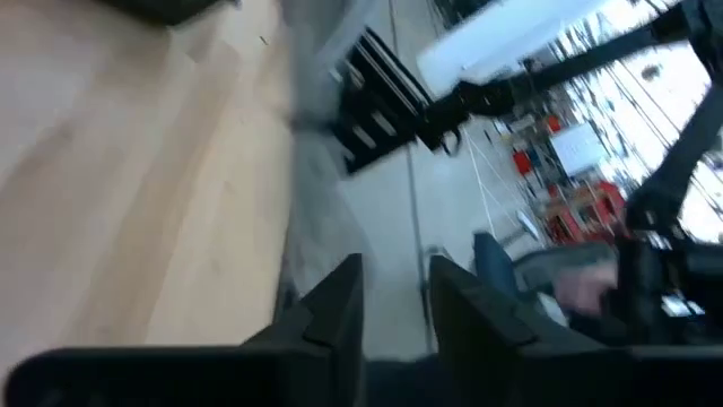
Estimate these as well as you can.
- What's the camera depth reading for point (270,294)?
- Approximately 23.1cm.
- Next, the distance between point (408,248) and point (428,178).
- approx 97.2cm
- what is distance of point (408,248) to the camera
- I'd estimate 228.3cm.
- If you stretched a string from point (234,233) straight to point (270,294), how long would it be?
- approx 4.5cm
